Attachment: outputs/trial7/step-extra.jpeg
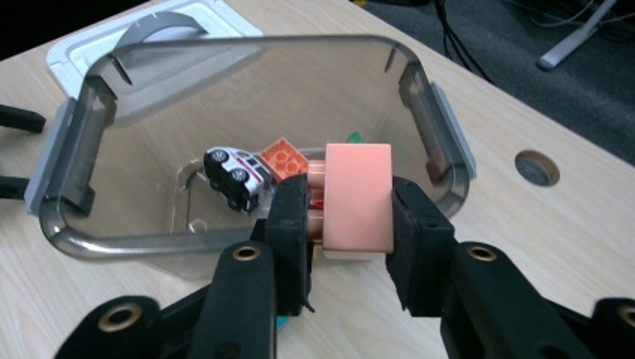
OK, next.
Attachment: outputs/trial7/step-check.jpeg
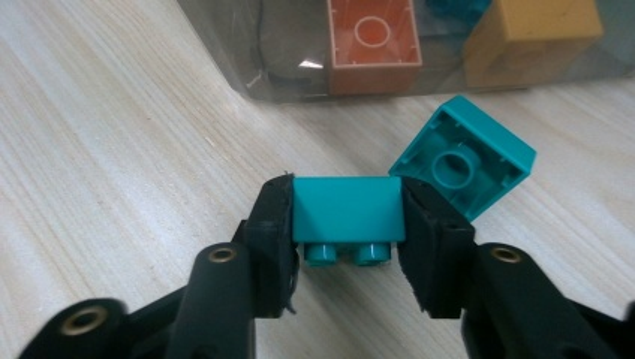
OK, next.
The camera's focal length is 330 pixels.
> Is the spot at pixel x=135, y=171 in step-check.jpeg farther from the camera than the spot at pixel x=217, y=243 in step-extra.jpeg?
Nope
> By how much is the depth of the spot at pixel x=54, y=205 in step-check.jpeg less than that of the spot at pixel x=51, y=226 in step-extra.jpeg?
3.5cm
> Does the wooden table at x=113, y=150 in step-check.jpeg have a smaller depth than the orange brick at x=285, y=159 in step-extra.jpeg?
Yep
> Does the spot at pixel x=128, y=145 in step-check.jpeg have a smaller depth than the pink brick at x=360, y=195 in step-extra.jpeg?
Nope
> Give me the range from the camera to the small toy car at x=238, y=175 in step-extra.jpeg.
27.9cm
